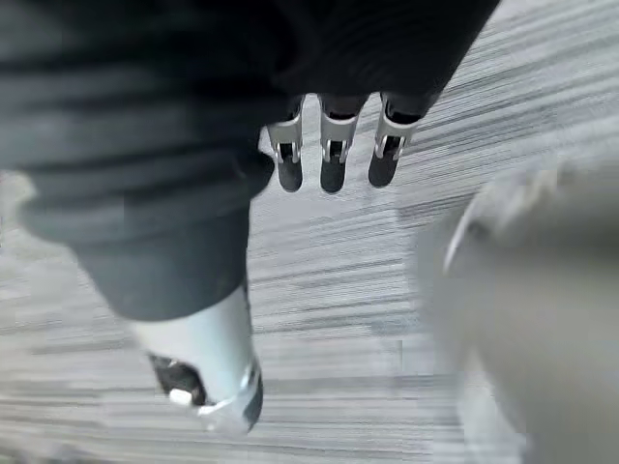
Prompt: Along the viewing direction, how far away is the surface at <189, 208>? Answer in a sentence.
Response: I'd estimate 0.058 m.

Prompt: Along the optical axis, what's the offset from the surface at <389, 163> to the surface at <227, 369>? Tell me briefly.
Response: Estimated -0.079 m.

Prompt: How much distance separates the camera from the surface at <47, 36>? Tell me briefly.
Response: 0.039 m.

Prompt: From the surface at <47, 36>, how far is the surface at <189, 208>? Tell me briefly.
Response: About 0.031 m.

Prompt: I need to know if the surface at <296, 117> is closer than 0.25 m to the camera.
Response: Yes

